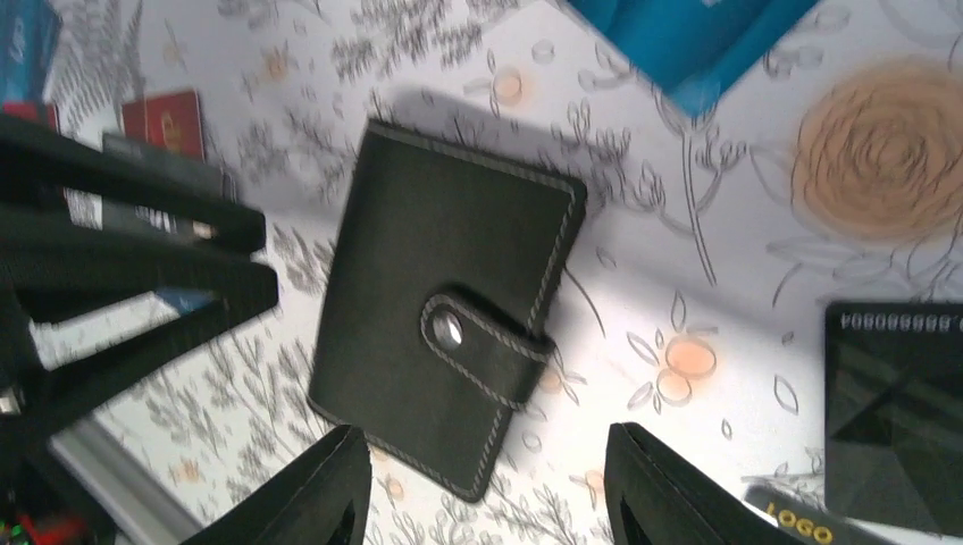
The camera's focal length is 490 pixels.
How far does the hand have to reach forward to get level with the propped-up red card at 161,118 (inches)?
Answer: roughly 5.8 in
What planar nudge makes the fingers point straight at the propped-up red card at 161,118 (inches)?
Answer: left 5.8 in; up 1.7 in
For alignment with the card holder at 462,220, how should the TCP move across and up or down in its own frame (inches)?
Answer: left 0.4 in; up 1.0 in
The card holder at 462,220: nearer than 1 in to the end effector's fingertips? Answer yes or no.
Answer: no
